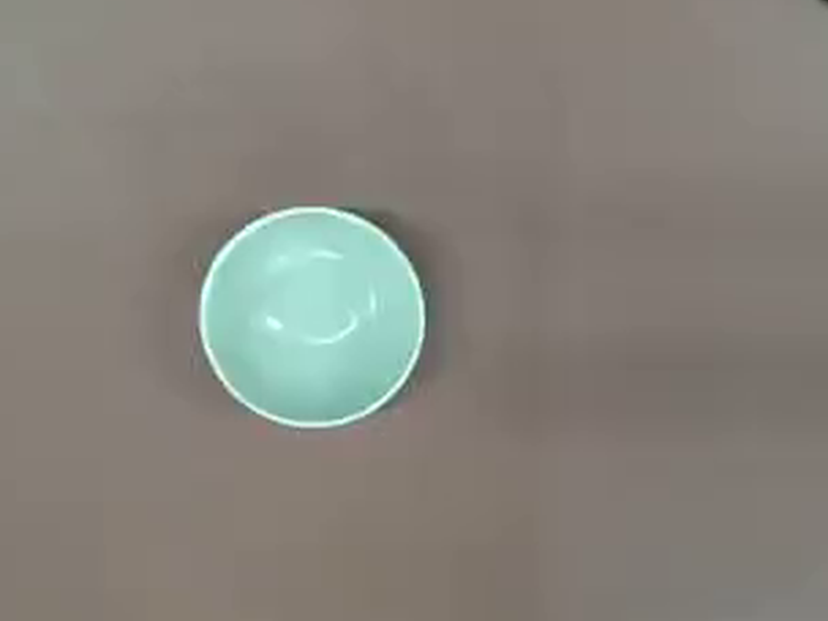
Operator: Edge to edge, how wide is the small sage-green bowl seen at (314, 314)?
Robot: roughly 12 centimetres
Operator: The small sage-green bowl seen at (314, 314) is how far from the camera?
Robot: The small sage-green bowl seen at (314, 314) sits about 60 centimetres away.
